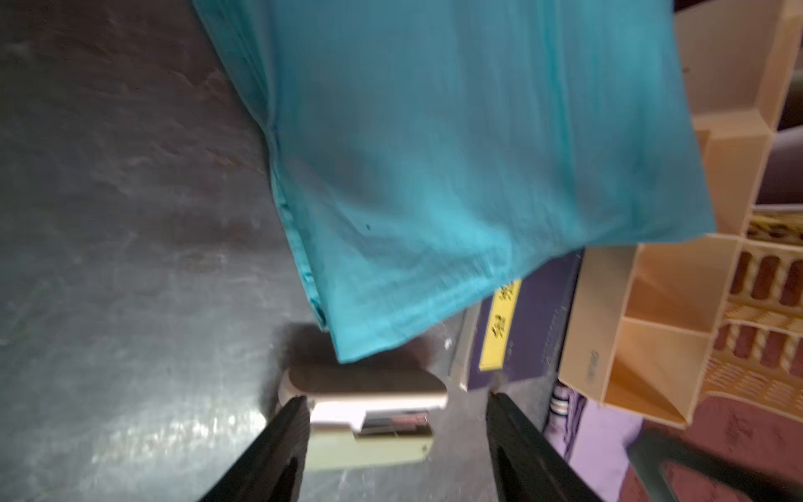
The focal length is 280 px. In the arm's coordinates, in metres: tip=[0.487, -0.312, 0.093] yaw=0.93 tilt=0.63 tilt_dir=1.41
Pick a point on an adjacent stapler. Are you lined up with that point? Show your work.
Adjacent stapler: pixel (369, 390)
Spot straight below the gripper: (349, 348)
Gap right in the image: about 0.013 m
Gap up in the image: about -0.030 m
Image right, in the arm's axes = (cos(yaw), sin(yaw)) = (cos(0.93), sin(0.93)) = (0.598, 0.802)
Image up, in the arm's axes = (-sin(yaw), cos(yaw)) = (-0.802, 0.598)
Move = gap right * image right + gap up * image up = 0.013 * (0.598, 0.802) + (-0.030) * (-0.802, 0.598) = (0.032, -0.008) m
Goal = tip + move = (0.487, -0.312) + (0.032, -0.008) = (0.519, -0.320) m
Distance to move = sqrt(0.032^2 + (-0.008)^2) = 0.033 m
Lined up (within 0.02 m)? 0.033 >= 0.02, so no
